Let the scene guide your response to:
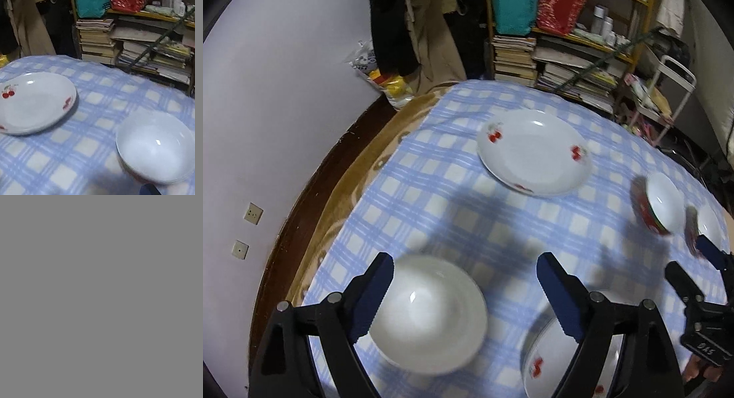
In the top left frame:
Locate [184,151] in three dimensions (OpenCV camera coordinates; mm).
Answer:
(124, 69, 231)

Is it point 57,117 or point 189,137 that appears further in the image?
point 57,117

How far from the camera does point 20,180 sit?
0.753 ft

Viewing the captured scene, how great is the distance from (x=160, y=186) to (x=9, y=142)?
0.25 meters

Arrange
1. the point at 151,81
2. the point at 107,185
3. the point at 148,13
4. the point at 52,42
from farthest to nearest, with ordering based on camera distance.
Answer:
1. the point at 52,42
2. the point at 148,13
3. the point at 151,81
4. the point at 107,185

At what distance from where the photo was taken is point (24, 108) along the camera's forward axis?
0.35 m

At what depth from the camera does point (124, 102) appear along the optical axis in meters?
0.34

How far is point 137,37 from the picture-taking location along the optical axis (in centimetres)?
95.1

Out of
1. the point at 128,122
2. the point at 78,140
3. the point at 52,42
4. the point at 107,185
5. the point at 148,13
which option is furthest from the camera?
the point at 52,42

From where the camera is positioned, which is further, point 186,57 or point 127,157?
point 186,57

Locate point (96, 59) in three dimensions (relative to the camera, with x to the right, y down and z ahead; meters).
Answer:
(-0.004, -0.226, 1.104)

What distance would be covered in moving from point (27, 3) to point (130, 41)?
23.64 inches

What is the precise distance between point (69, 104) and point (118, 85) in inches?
4.47

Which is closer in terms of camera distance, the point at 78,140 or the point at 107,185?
the point at 107,185

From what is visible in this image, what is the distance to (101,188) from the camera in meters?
0.22

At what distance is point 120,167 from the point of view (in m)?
0.25

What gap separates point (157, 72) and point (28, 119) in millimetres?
845

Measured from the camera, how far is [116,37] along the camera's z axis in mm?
982

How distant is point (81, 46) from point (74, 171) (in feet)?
3.12

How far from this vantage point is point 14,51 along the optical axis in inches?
40.70

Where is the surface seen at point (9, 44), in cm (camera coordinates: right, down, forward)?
(-50.1, -33.7, 98.2)

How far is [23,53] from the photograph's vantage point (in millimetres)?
1082

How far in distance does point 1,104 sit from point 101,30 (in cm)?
75.4
